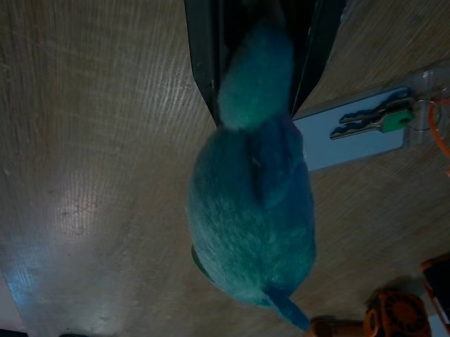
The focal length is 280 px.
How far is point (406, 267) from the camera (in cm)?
34.6
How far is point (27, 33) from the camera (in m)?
0.13
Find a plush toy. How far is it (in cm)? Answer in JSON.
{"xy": [253, 211], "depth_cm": 7.0}
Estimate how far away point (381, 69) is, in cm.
15.4
